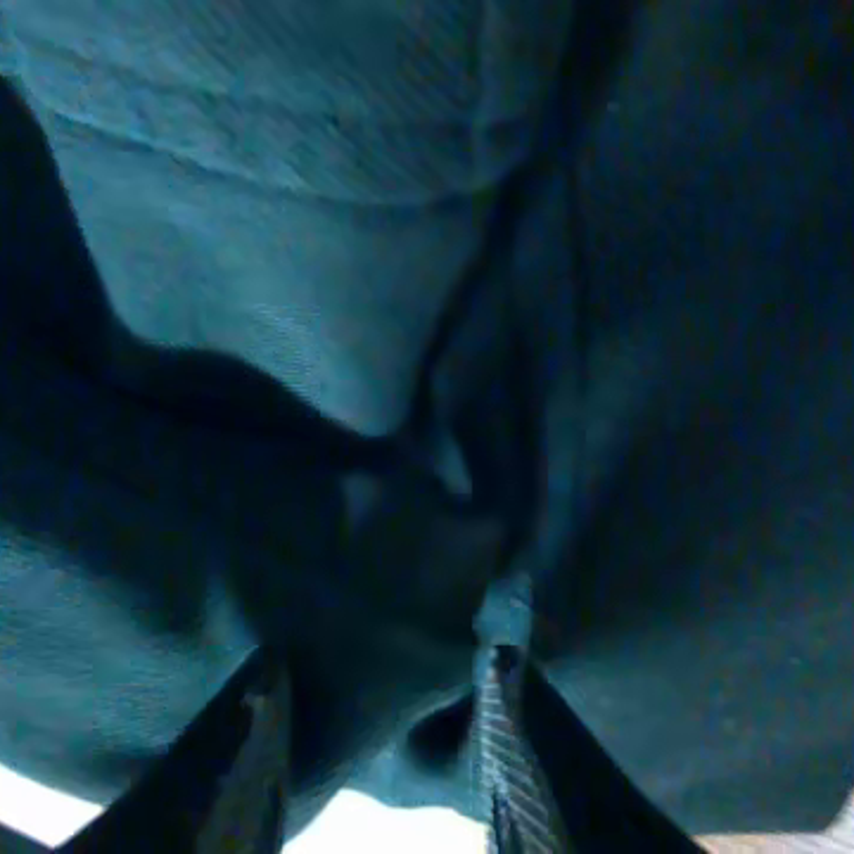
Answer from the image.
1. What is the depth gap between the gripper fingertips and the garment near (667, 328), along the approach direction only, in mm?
17 mm
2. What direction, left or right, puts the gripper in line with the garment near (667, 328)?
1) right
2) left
1)
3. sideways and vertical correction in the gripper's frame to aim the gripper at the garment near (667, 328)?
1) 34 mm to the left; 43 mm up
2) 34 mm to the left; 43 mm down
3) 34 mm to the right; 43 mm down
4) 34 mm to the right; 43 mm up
4)
